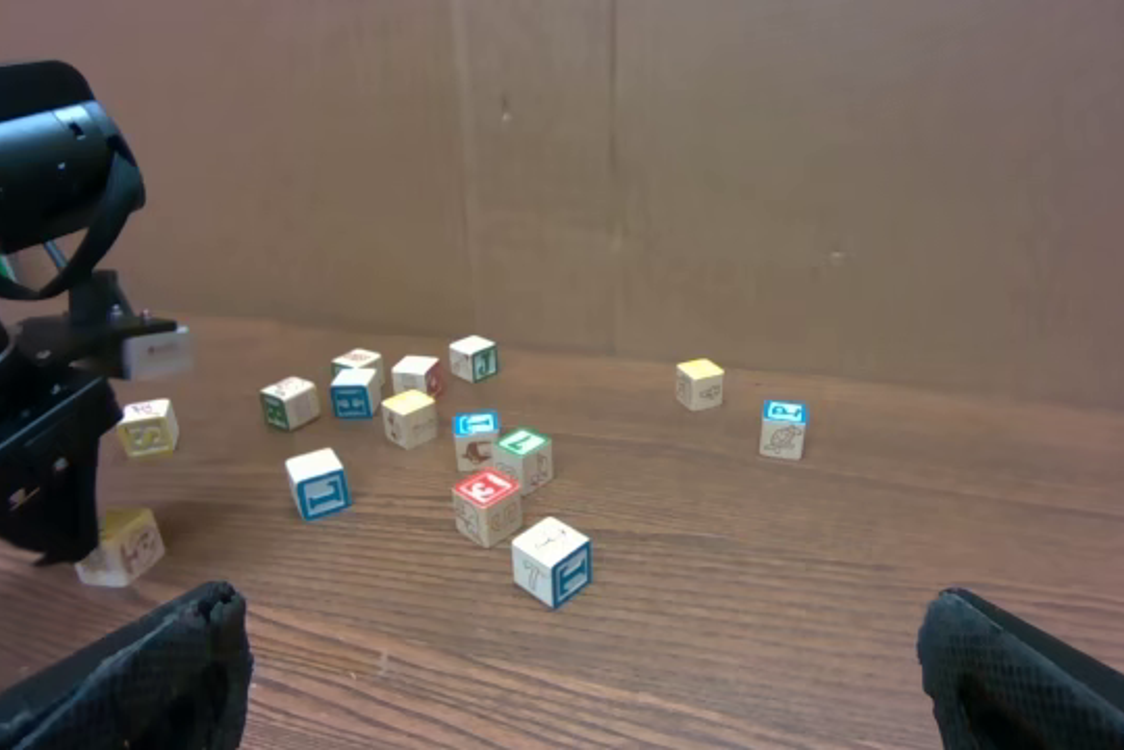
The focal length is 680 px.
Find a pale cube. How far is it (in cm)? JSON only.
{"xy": [121, 546], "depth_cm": 37.1}
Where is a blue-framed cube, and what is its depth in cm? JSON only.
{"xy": [321, 484], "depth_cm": 42.0}
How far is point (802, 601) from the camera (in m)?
0.355
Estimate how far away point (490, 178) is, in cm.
62.7
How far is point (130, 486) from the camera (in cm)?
46.1
